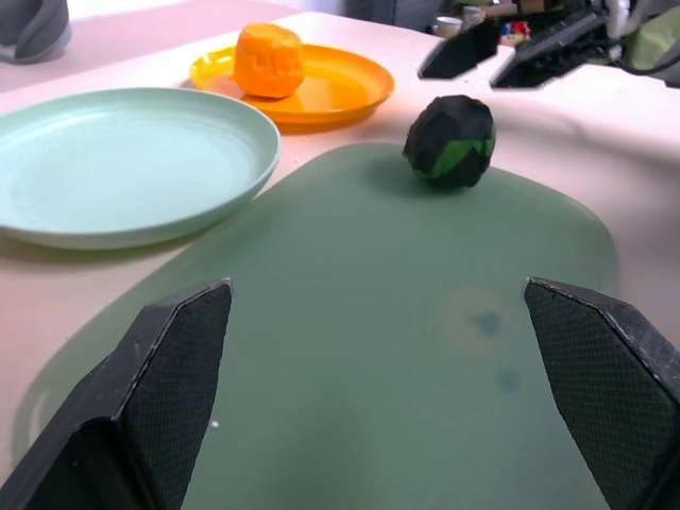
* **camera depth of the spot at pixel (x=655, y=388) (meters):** 0.061
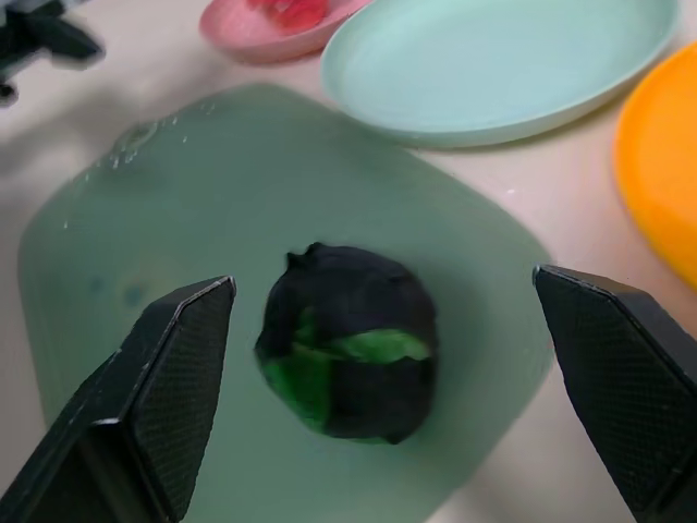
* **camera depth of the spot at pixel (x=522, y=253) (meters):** 0.179
